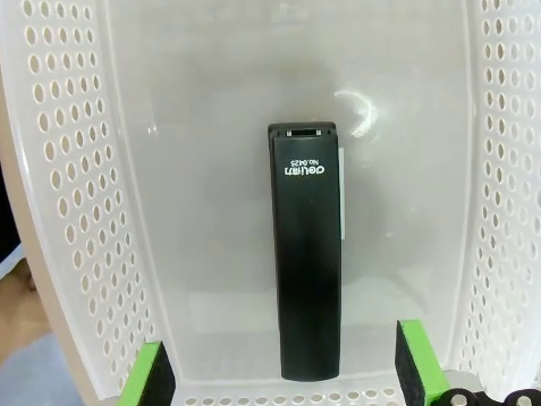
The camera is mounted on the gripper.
<question>Which is farther away in this picture, the stapler at column 305, row 248 or the spot at pixel column 175, row 256?</question>
<answer>The spot at pixel column 175, row 256 is further.</answer>
<question>Would the spot at pixel column 45, row 75 be farther from the viewpoint than the spot at pixel column 492, row 130? Write 1 for yes and 0 for no.</question>
<answer>0</answer>
<question>quick check: the spot at pixel column 281, row 396 or the spot at pixel column 369, row 43 closer to cam?</question>
<answer>The spot at pixel column 369, row 43, I think.</answer>
<question>distance between the stapler at column 305, row 248 and the spot at pixel column 281, row 396?</question>
<answer>Around 13.0 centimetres, point to point.</answer>
<question>For this image, determine the depth of the spot at pixel column 209, row 9.</question>
<answer>18.3 centimetres or so.</answer>
<question>Camera-to-spot at pixel column 275, row 7 range?</question>
<answer>18.2 centimetres, roughly.</answer>
<question>If I drew a straight line from the spot at pixel column 209, row 9 to the spot at pixel column 275, row 7, how long would it be?</question>
<answer>It's about 3.2 centimetres.</answer>
